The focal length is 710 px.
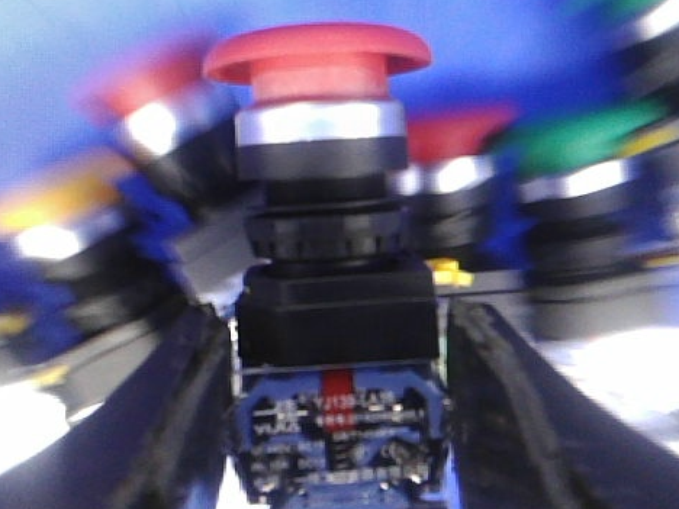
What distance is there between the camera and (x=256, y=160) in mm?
112

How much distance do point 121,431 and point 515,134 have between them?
0.503 ft

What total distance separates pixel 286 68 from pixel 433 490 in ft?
0.231

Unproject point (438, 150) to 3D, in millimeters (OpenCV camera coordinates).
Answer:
(28, -29, 196)

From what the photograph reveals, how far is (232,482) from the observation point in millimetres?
123

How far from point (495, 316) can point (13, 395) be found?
13.9 cm

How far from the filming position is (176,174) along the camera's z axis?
0.623 feet

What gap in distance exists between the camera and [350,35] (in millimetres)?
104

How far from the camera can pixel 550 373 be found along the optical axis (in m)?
0.094

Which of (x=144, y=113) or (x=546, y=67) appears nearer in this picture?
(x=144, y=113)

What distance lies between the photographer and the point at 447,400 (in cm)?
11.4

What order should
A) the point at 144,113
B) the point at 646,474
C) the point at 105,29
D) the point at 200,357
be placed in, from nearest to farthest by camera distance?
1. the point at 646,474
2. the point at 200,357
3. the point at 144,113
4. the point at 105,29

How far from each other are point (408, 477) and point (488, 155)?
107mm

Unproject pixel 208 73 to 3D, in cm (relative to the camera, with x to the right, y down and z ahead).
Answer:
(-2.2, -3.0, 11.4)

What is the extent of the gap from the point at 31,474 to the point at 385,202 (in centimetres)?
6.4

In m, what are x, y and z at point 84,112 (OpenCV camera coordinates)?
(-0.077, -0.043, 0.213)

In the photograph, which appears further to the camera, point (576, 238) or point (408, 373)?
point (576, 238)

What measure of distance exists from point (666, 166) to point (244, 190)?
0.380 feet

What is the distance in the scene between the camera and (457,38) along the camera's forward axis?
216 millimetres

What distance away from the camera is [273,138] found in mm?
109

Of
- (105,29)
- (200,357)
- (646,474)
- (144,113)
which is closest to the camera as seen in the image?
(646,474)

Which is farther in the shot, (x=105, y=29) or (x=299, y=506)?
(x=105, y=29)

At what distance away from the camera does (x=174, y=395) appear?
0.291ft
